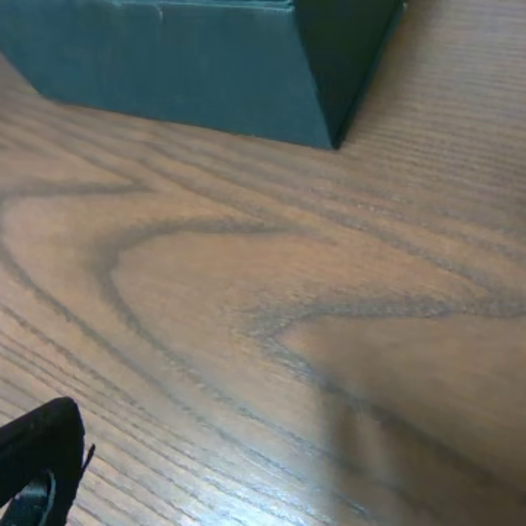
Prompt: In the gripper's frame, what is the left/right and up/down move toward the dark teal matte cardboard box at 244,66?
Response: Left 0.027 m, then up 0.063 m.

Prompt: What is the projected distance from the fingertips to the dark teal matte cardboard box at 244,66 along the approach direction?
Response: Approximately 0.143 m.

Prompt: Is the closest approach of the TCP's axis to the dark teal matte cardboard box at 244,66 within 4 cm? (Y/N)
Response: N

